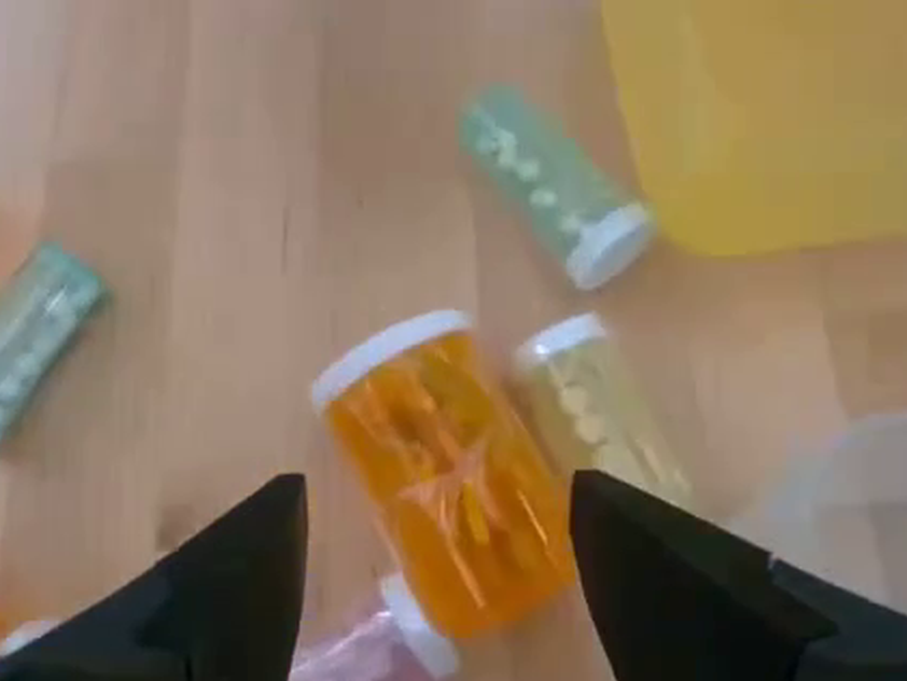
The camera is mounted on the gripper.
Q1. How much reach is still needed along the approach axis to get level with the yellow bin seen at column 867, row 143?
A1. 91 mm.

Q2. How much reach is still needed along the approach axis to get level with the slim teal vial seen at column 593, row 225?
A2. 98 mm.

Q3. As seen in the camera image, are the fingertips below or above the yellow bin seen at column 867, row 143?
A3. Below.

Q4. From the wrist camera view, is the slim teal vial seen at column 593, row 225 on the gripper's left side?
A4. No.

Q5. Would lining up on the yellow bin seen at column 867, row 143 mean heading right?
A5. Yes.

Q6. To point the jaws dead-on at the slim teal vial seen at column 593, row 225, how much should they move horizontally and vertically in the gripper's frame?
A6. 46 mm to the right; 30 mm up.

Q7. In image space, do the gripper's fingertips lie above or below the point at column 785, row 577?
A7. Above.

